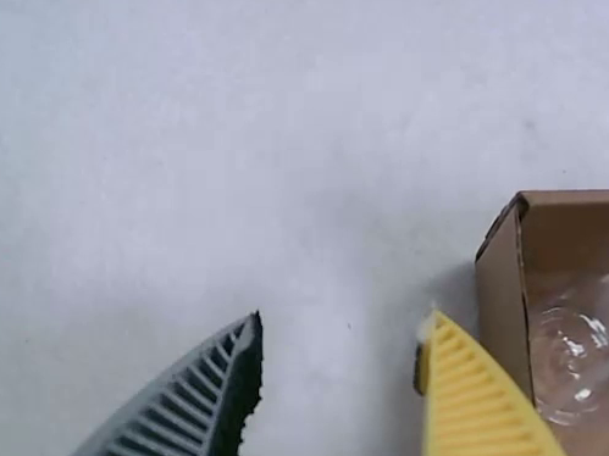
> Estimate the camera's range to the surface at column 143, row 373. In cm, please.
19.0
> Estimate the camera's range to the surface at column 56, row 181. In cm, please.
21.6
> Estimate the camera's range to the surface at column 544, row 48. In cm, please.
23.6
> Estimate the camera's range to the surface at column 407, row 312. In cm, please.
19.8
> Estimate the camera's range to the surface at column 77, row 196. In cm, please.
21.4
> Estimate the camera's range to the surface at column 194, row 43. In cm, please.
23.7
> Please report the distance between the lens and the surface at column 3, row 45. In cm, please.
23.6
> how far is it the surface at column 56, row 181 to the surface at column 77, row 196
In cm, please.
1.1
